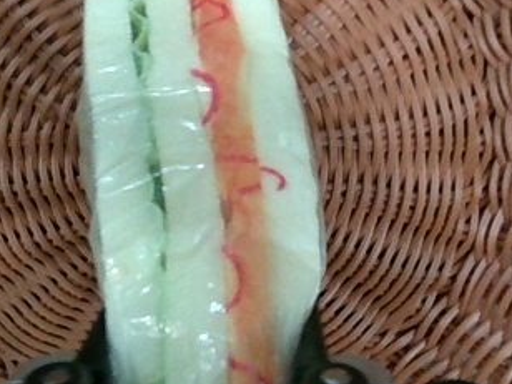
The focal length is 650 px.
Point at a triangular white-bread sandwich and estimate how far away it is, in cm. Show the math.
Location: (201, 210)
Endpoints: (92, 217), (318, 196)
Span in pixels = √((318 - 92)² + (217 - 196)²) = 227 px
Actual span ≈ 4.9 cm
Depth = focal length × actual span / span in pixels = 650 × 4.9 / 227 = 14.0 cm
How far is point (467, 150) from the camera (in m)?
0.221
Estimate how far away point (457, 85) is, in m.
0.216
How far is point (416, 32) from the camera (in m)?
0.209
